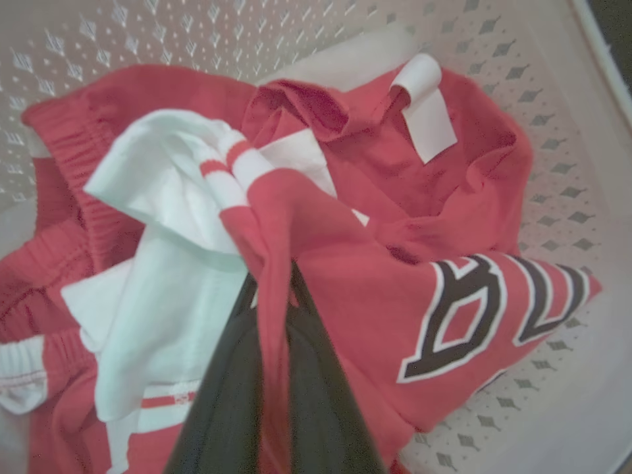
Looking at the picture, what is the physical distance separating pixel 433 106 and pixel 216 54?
0.110 meters

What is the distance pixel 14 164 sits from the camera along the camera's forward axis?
0.115 metres

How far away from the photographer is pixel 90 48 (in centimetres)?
10.4

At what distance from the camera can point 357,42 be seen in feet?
0.561

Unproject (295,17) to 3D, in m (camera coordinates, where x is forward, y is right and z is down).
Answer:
(0.144, -0.010, -0.102)

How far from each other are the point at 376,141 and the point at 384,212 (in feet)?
0.117

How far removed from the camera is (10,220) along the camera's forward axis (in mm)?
129

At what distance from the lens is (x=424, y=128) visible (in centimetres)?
16.9

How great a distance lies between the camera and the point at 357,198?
162 mm

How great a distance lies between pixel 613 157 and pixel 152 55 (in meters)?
0.197

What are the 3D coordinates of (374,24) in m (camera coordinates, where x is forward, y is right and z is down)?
(0.167, 0.031, -0.112)

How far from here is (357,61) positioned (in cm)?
17.0

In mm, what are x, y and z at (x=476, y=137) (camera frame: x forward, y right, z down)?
(169, 81, -51)

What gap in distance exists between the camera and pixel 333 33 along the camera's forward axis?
0.163m

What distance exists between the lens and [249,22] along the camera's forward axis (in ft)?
0.438
